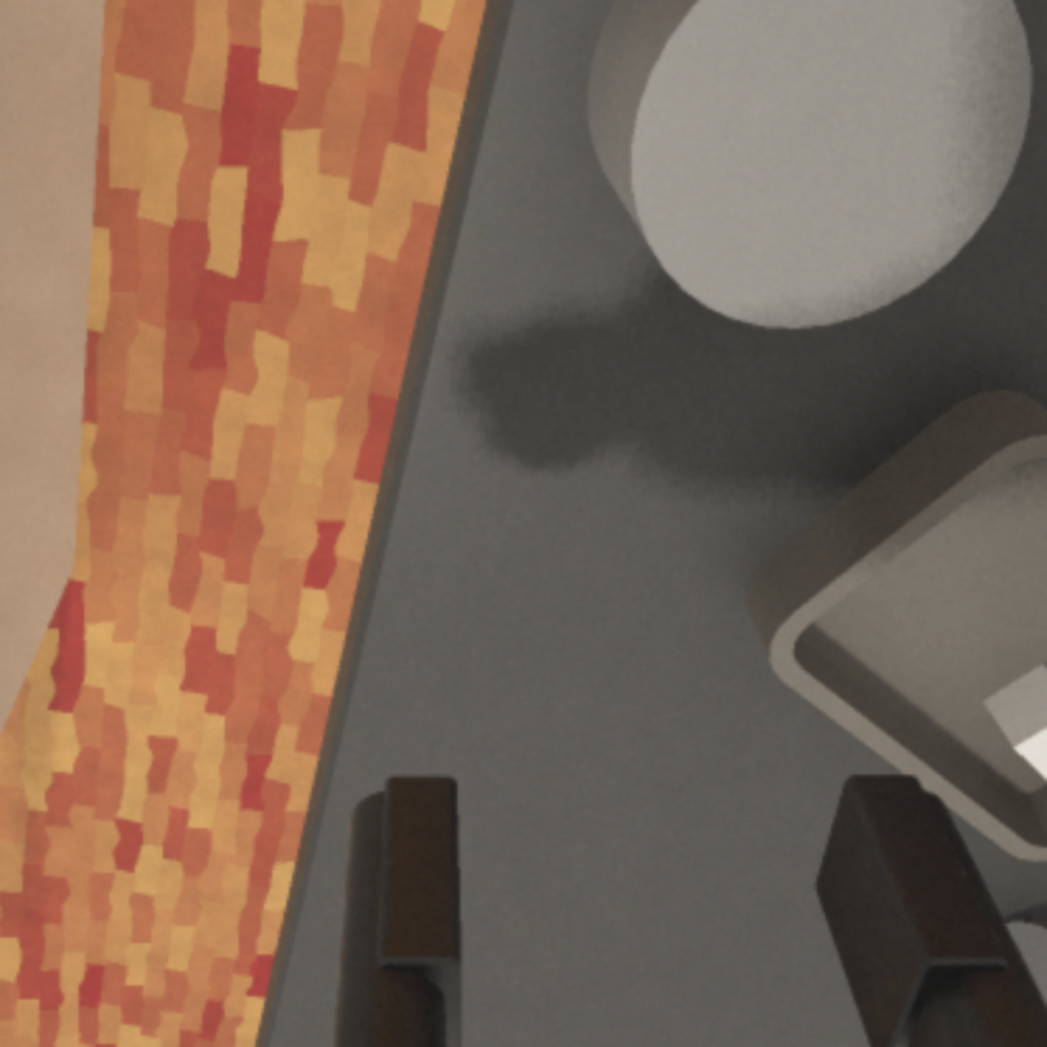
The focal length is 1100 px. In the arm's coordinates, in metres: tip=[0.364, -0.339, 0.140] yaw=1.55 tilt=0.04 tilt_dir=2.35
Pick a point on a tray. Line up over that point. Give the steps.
Tray: pixel (969, 616)
Spot straight below the gripper: (551, 470)
Gap right in the picture ≈ 0.098 m
Gap up in the picture ≈ -0.040 m
Picture right, in the arm's axes = (cos(yaw), sin(yaw)) = (cos(1.55), sin(1.55)) = (0.021, 1.000)
Picture up, in the arm's axes = (-sin(yaw), cos(yaw)) = (-1.000, 0.021)
Move = gap right × picture right + gap up × picture up = 0.098 × (0.021, 1.000) + (-0.040) × (-1.000, 0.021) = (0.042, 0.097) m
Target = tip + move = (0.364, -0.339) + (0.042, 0.097) = (0.406, -0.242) m
Length of the move = √(0.042² + 0.097²) = 0.106 m
Lined up before the move (within 0.02 m)? 0.106 ≥ 0.02, so no
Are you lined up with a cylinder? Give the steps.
Cylinder: pixel (809, 138)
Spot straight below the gripper: (551, 470)
Gap right in the picture ≈ 0.028 m
Gap up in the picture ≈ 0.078 m
Picture right, in the arm's axes = (cos(yaw), sin(yaw)) = (cos(1.55), sin(1.55)) = (0.021, 1.000)
Picture up, in the arm's axes = (-sin(yaw), cos(yaw)) = (-1.000, 0.021)
Move = gap right × picture right + gap up × picture up = 0.028 × (0.021, 1.000) + 0.078 × (-1.000, 0.021) = (-0.077, 0.030) m
Target = tip + move = (0.364, -0.339) + (-0.077, 0.030) = (0.287, -0.309) m
Length of the move = √((-0.077)² + 0.030²) = 0.083 m
Lined up (within 0.02 m)? 0.083 ≥ 0.02, so no
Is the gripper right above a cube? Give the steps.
Cube: pixel (1045, 722)
Spot straight below the gripper: (551, 470)
Gap right in the picture ≈ 0.114 m
Gap up in the picture ≈ -0.060 m
Picture right, in the arm's axes = (cos(yaw), sin(yaw)) = (cos(1.55), sin(1.55)) = (0.021, 1.000)
Picture up, in the arm's axes = (-sin(yaw), cos(yaw)) = (-1.000, 0.021)
Move = gap right × picture right + gap up × picture up = 0.114 × (0.021, 1.000) + (-0.060) × (-1.000, 0.021) = (0.062, 0.113) m
Target = tip + move = (0.364, -0.339) + (0.062, 0.113) = (0.426, -0.226) m
Length of the move = √(0.062² + 0.113²) = 0.129 m
Lined up (within 0.02 m)? 0.129 ≥ 0.02, so no
